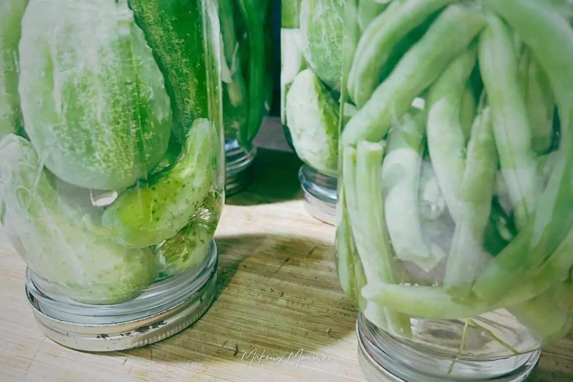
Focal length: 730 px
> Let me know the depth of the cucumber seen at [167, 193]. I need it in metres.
0.326 metres.
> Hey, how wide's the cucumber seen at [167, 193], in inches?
1.0 inches.
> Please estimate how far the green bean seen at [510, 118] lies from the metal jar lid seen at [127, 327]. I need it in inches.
7.6 inches.
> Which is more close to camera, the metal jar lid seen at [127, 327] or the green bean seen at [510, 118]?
The green bean.
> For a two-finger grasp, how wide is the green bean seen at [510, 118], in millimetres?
11 millimetres.
